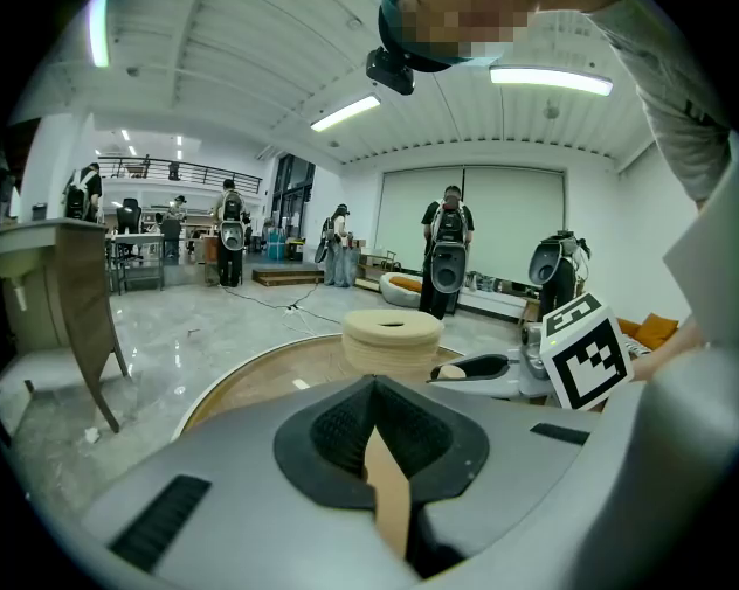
<question>Assess if the spot at column 336, row 256 is at a larger distance from the camera than the spot at column 352, row 207. Format: JSON</question>
<answer>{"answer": false}</answer>
<question>Assess if the spot at column 310, row 209 is at a larger distance from the camera than the spot at column 275, row 302. Format: JSON</question>
<answer>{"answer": true}</answer>
<question>Assess if the spot at column 400, row 282 is at a larger distance from the camera than the spot at column 322, row 284. Format: JSON</question>
<answer>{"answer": false}</answer>
<question>Estimate the distance from the camera to the spot at column 491, row 192. Answer in feet. Format: JSON</question>
<answer>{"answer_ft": 8.3}</answer>
<question>Straight-line distance, the spot at column 352, row 207 to the spot at column 275, row 302 in feet? Format: JSON</question>
<answer>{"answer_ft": 10.7}</answer>
